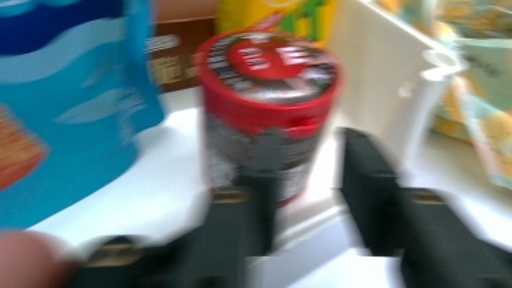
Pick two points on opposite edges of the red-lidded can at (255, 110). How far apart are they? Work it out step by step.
Actual size ≈ 4.5 cm
Opposite edges: (203, 98), (322, 127)
Size in the image = √((322 - 203)² + (127 - 98)²) = 122 px
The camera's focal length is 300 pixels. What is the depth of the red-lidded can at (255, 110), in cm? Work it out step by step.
Depth = focal length × actual size / size in the image = 300 × 4.5 / 122 = 11.1 cm
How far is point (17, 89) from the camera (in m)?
0.103
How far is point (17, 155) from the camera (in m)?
0.116
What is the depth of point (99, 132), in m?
0.137
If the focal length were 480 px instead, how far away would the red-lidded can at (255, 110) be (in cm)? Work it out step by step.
Depth = focal length × actual size / size in the image = 480 × 4.5 / 122 = 17.7 cm
